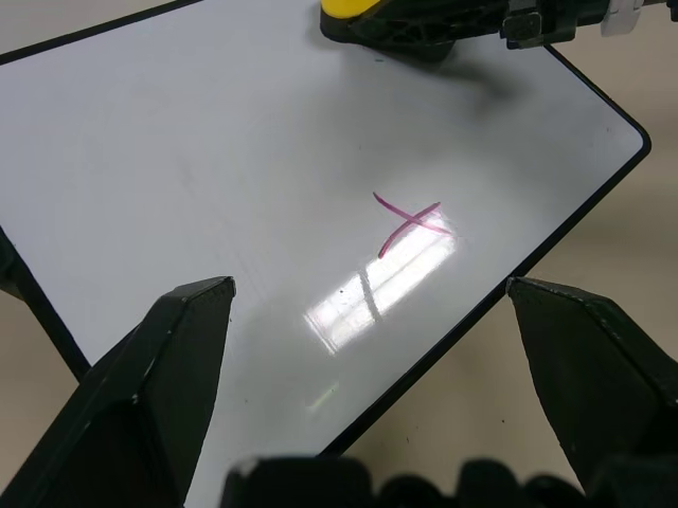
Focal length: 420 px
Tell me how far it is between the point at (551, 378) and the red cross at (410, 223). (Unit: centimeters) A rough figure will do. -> 9 cm
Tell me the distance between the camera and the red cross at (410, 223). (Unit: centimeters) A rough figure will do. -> 17 cm
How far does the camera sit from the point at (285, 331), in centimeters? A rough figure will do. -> 14 cm
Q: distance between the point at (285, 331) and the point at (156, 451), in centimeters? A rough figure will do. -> 7 cm
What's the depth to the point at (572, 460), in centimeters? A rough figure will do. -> 8 cm
